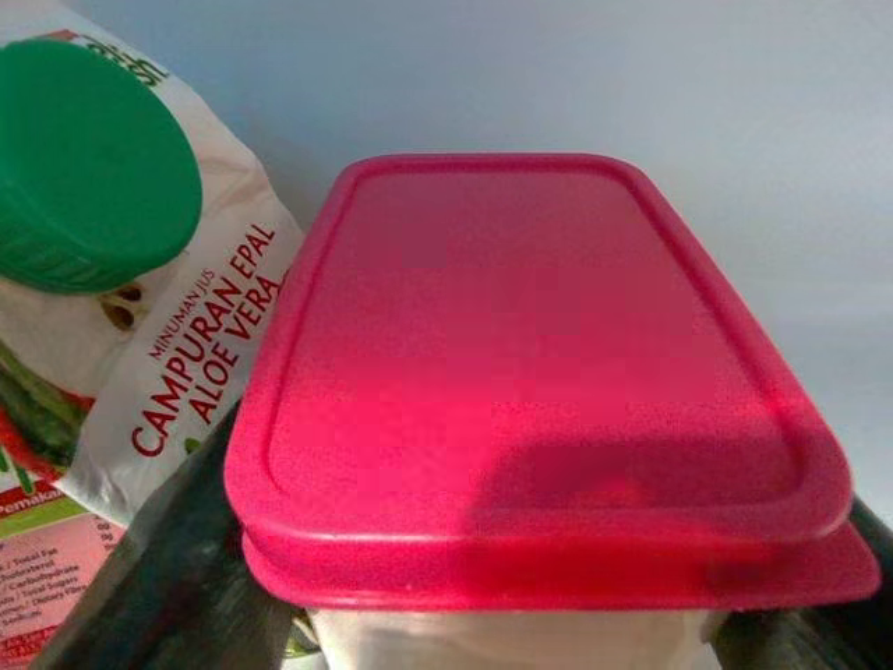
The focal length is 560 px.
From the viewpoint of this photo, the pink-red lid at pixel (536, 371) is 6cm away.
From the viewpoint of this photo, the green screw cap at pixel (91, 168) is 7cm away.
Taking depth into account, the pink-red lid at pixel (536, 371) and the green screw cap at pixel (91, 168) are 6cm apart.
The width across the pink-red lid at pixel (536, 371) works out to 6cm.
